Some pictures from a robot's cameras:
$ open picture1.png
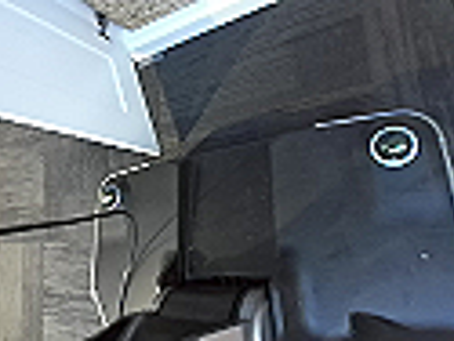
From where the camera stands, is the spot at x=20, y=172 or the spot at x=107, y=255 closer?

The spot at x=107, y=255.

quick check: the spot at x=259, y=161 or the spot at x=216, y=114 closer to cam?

The spot at x=259, y=161.

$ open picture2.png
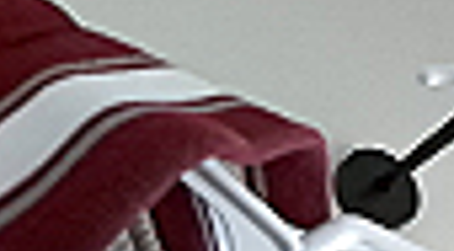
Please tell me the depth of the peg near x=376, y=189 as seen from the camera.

24.8 centimetres.

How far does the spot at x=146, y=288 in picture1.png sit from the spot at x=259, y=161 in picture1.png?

32.7 centimetres.

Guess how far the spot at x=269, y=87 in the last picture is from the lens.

26.5 centimetres.

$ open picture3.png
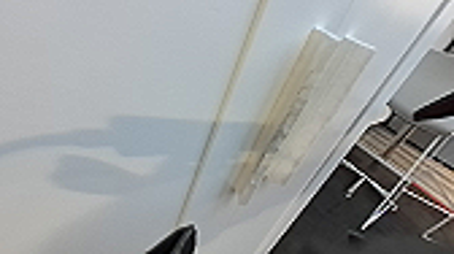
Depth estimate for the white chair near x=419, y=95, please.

129.8 centimetres.

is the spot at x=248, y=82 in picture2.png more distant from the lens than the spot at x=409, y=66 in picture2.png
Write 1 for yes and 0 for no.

0

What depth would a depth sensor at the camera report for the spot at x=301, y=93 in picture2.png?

26.9 centimetres.

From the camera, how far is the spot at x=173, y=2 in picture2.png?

27.7 centimetres.

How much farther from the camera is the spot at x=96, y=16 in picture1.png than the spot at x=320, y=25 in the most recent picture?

67.9 centimetres.

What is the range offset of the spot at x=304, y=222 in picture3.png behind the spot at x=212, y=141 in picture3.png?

126.4 centimetres.

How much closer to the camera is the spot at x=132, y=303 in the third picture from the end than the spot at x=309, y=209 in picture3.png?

100.3 centimetres.

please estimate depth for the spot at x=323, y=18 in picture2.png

30.5 centimetres.

